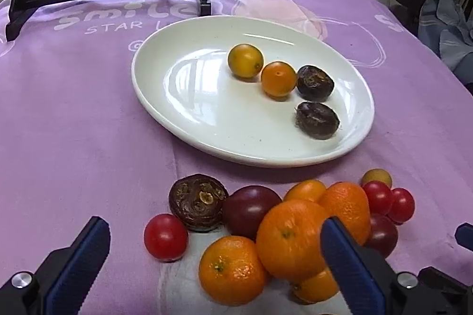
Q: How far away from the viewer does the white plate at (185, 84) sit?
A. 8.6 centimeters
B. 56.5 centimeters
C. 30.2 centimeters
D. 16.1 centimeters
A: C. 30.2 centimeters
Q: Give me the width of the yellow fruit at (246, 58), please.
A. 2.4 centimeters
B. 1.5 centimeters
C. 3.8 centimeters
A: C. 3.8 centimeters
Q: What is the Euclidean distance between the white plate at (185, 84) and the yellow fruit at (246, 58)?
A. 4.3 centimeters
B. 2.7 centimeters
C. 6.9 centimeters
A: C. 6.9 centimeters
